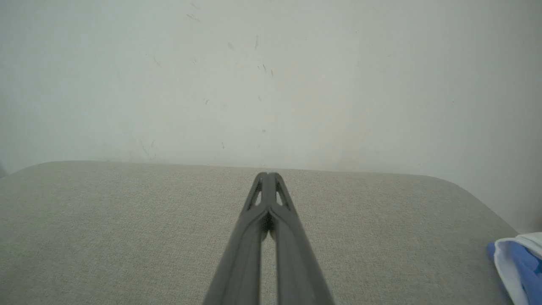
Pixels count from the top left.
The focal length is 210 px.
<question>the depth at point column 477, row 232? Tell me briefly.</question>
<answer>About 284 mm.</answer>
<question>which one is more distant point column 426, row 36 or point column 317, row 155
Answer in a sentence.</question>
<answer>The farther one is point column 317, row 155.</answer>
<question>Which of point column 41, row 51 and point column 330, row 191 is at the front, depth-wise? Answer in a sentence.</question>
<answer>Point column 330, row 191 is closer to the camera.</answer>
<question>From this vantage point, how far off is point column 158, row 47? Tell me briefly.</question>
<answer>Roughly 457 mm.</answer>
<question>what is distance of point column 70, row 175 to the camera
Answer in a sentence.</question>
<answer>I'd say 410 mm.</answer>
